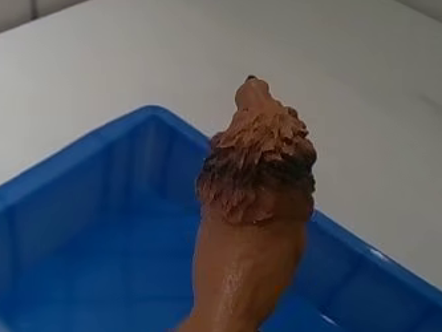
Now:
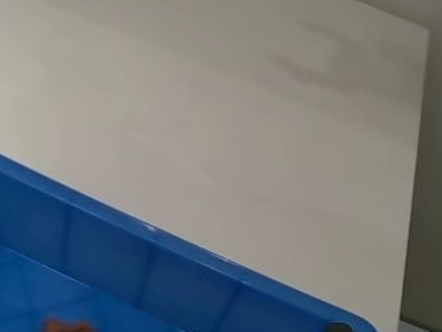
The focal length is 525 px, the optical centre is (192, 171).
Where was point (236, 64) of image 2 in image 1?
[388, 99]
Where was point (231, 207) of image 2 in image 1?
[362, 216]
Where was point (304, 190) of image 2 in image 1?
[435, 217]
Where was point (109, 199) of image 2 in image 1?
hidden
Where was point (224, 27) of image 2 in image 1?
[382, 66]
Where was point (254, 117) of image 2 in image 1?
[397, 146]
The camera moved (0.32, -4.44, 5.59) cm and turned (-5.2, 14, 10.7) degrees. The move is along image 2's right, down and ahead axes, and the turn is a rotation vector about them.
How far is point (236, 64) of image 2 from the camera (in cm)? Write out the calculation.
In image 1: (388, 99)
Lens distortion: small
With the camera's turn undone = (388, 99) rotated by (5.2, -14, -10.7) degrees = (234, 33)
Disparity in y = 33 - 64 = -31 px
Pixels from centre = 33 - 171 = -138 px
Depth = (focal length * move down - pixels from centre * move ahead) / disparity = (525 * (-4.44) - (-138) * 5.59) / (-31) = (-2331 - (-771.42)) / (-31) = -1559.58 / (-31) = 50.3 cm
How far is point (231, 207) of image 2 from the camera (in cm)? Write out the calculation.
In image 1: (362, 216)
Lens distortion: small
With the camera's turn undone = (362, 216) rotated by (5.2, -14, -10.7) degrees = (229, 148)
Disparity in y = 148 - 207 = -59 px
Pixels from centre = 148 - 171 = -23 px
Depth = (focal length * move down - pixels from centre * move ahead) / disparity = (525 * (-4.44) - (-23) * 5.59) / (-59) = (-2331 - (-128.57)) / (-59) = -2202.43 / (-59) = 37.3 cm
